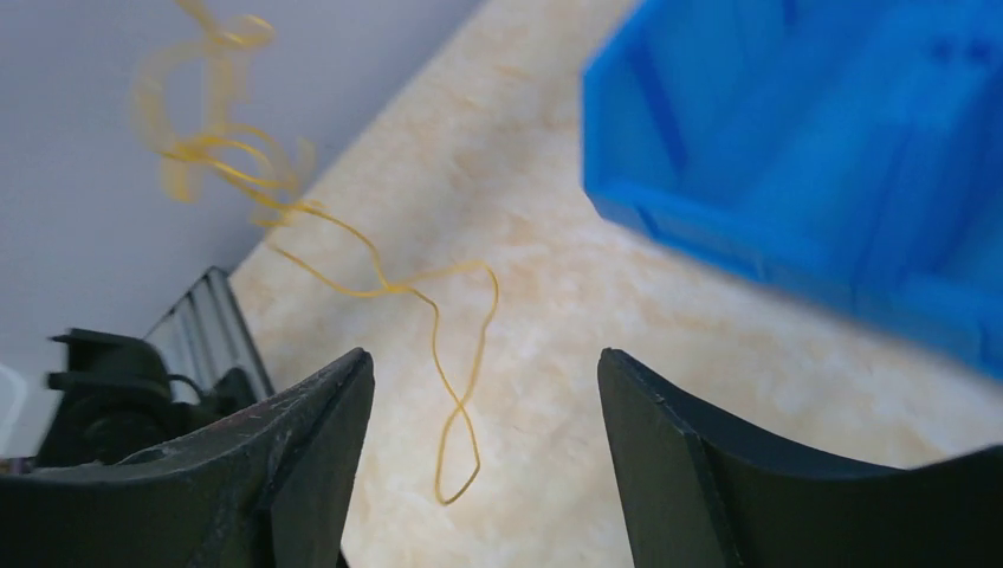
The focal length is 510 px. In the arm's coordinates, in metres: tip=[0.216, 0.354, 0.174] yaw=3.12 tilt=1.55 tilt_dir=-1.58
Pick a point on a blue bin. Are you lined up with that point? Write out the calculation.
Blue bin: at (795, 117)
Spot straight below the gripper: (640, 498)
Gap right in the image ≈ 0.142 m
Gap up in the image ≈ 0.206 m
Image right, in the arm's axes = (cos(yaw), sin(yaw)) = (cos(3.12), sin(3.12)) = (-1.000, 0.022)
Image up, in the arm's axes = (-sin(yaw), cos(yaw)) = (-0.022, -1.000)
Move = gap right * image right + gap up * image up = 0.142 * (-1.000, 0.022) + 0.206 * (-0.022, -1.000) = (-0.147, -0.203) m
Goal = tip + move = (0.216, 0.354) + (-0.147, -0.203) = (0.069, 0.151) m
Length of the move = sqrt((-0.147)^2 + (-0.203)^2) = 0.251 m
Lined up (within 0.02 m)? 0.251 >= 0.02, so no
